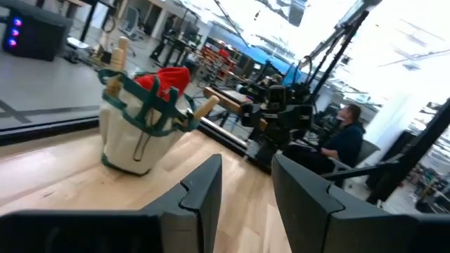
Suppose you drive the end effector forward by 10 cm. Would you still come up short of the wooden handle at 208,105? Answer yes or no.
yes
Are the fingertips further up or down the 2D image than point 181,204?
up
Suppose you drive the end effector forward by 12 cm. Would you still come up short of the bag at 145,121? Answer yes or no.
yes
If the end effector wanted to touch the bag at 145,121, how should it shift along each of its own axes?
13.8 cm to the left, 5.7 cm down and 24.2 cm forward
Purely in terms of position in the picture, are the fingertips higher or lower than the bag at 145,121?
lower
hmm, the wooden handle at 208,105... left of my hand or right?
left
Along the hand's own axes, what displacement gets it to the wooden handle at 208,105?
4.5 cm to the left, 4.7 cm down and 31.3 cm forward
